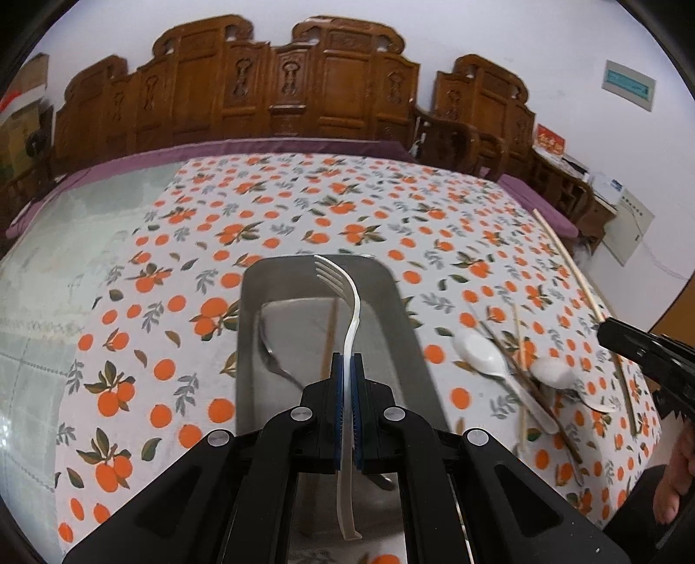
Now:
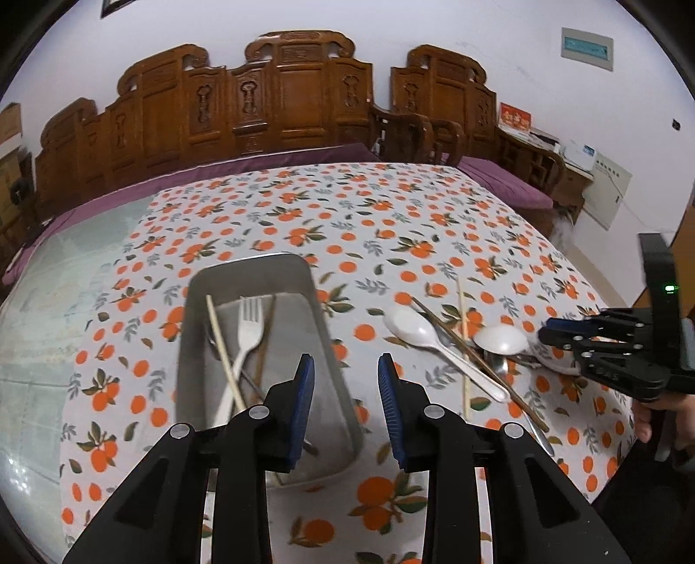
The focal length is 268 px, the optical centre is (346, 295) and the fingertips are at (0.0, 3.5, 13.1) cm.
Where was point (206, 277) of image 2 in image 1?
[266, 268]
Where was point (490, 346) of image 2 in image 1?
[544, 379]
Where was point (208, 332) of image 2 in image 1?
[260, 335]
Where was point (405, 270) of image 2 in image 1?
[466, 289]
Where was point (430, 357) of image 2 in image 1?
[494, 386]
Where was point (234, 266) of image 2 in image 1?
[300, 260]
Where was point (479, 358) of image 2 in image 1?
[536, 390]
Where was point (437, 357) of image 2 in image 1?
[501, 386]
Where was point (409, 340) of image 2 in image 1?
[480, 367]
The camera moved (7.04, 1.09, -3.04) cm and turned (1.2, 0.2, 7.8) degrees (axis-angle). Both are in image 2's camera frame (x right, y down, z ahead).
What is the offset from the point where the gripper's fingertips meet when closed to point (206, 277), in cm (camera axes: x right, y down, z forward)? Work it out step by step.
In image 1: (266, 268)
Lens distortion: too large to triangulate
Estimated depth ≈ 24.7 cm
Right of the camera ≈ -14.4 cm
Down from the camera ≈ -1.9 cm
From the fingertips = (right, down, depth) - fingertips = (-14.4, -1.9, 24.7) - (0.0, 3.5, 13.1) = (-14.4, -5.4, 11.6) cm
If I closed now, would that point be between the fingertips? no
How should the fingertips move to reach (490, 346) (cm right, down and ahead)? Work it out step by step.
In image 1: (544, 379)
Lens distortion: too large to triangulate
Estimated depth ≈ 23.8 cm
Right of the camera ≈ 14.5 cm
Down from the camera ≈ 5.2 cm
From the fingertips = (right, down, depth) - fingertips = (14.5, 5.2, 23.8) - (0.0, 3.5, 13.1) = (14.5, 1.7, 10.7) cm
If I closed now, would that point be between the fingertips? no
